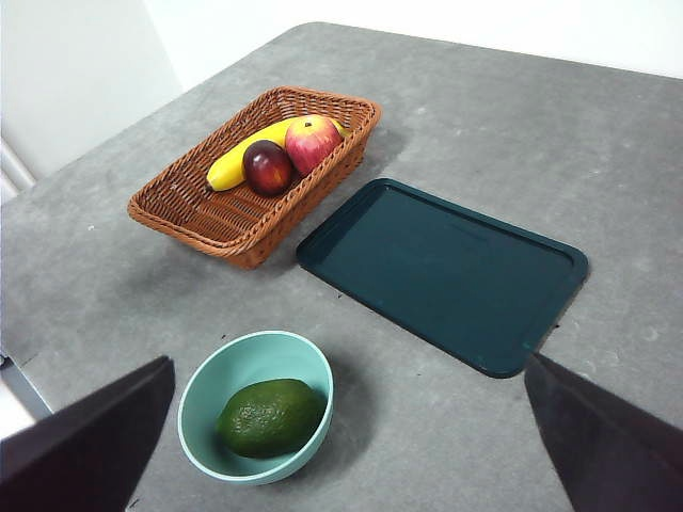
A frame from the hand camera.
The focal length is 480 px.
By what amount is the dark tray @ <448, 273> deeper than the avocado @ <271, 417>?
(A) 0.543m (B) 0.126m (C) 0.334m (D) 0.205m
Answer: B
By what amount is the wicker basket @ <176, 204> deeper than the surface at <139, 315>?
(A) 0.206m (B) 0.078m (C) 0.127m
Answer: B
By what amount is the surface at <557, 437> deeper than the surface at <62, 472>?
Answer: 0.024m.
By what amount is the surface at <454, 133> deeper than the teal bowl @ <204, 389>?
(A) 0.054m (B) 0.118m (C) 0.025m (D) 0.258m
Answer: D
By what amount is the surface at <408, 22> deeper than the surface at <316, 341>?
(A) 0.129m (B) 0.404m (C) 0.228m (D) 0.073m
Answer: B
Tell me the distance from the viewpoint to the surface at <511, 56>.
(A) 0.437m (B) 0.753m (C) 1.298m
Answer: B
How far from the dark tray @ <448, 273> is the teal bowl @ <204, 389>?
(A) 0.134m (B) 0.250m (C) 0.071m (D) 0.038m
Answer: B
If you measured straight from the surface at <316, 341> to the avocado @ <271, 417> with a ruler, what would you get?
(A) 0.113m (B) 0.394m (C) 0.211m
Answer: A
